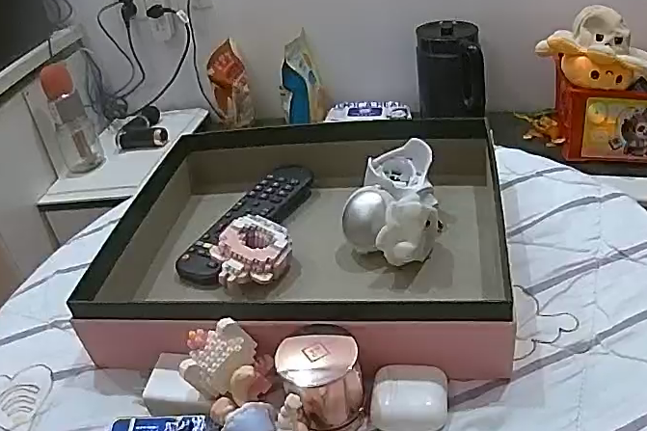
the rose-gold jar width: 36 mm
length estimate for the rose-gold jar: 62 mm
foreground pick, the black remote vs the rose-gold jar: the rose-gold jar
